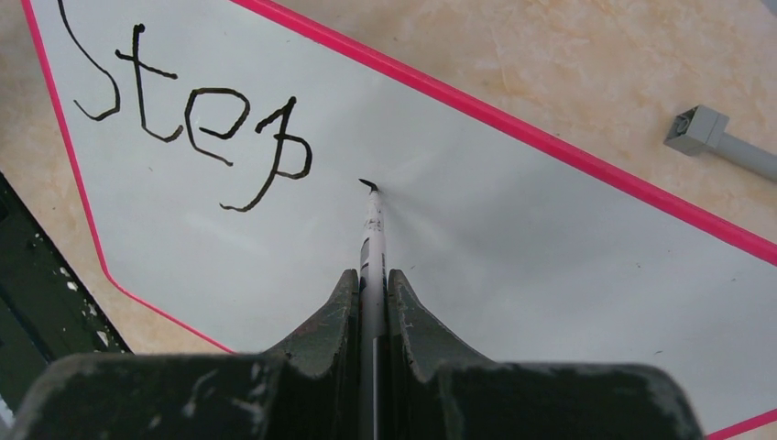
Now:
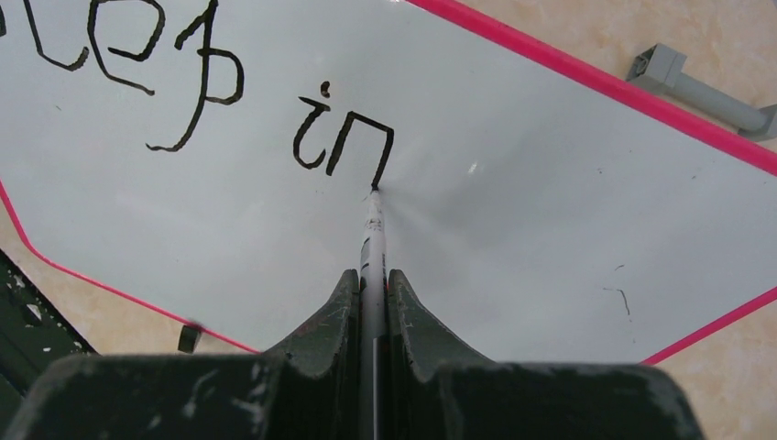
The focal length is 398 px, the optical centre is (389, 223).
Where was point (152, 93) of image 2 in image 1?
[231, 164]
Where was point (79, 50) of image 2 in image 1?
[175, 127]
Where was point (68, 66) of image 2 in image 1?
[164, 138]
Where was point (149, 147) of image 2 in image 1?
[223, 206]
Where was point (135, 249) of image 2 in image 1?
[197, 289]
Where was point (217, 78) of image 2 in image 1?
[288, 157]
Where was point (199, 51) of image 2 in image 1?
[275, 136]
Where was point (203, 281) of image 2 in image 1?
[256, 322]
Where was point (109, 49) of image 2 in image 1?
[200, 128]
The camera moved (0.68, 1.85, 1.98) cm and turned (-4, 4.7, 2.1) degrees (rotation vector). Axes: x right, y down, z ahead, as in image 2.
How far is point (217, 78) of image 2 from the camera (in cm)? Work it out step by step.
In image 1: (288, 157)
Lens distortion: small
Without the rotation = (288, 157) rotated by (4, -4.7, -2.1) degrees = (248, 131)
Parallax in y = 131 - 78 = 53 px
Pixels from centre = 131 - 223 = -92 px
Depth = (focal length * move down - pixels from centre * move ahead) / parallax = (398 * 1.85 - (-92) * 1.98) / 53 = (736.3 - (-182.16)) / 53 = 918.46 / 53 = 17.3 cm
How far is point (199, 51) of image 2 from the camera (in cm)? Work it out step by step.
In image 1: (275, 136)
Lens distortion: small
Without the rotation = (275, 136) rotated by (4, -4.7, -2.1) degrees = (232, 109)
Parallax in y = 109 - 51 = 58 px
Pixels from centre = 109 - 223 = -114 px
Depth = (focal length * move down - pixels from centre * move ahead) / parallax = (398 * 1.85 - (-114) * 1.98) / 58 = (736.3 - (-225.72)) / 58 = 962.02 / 58 = 16.6 cm
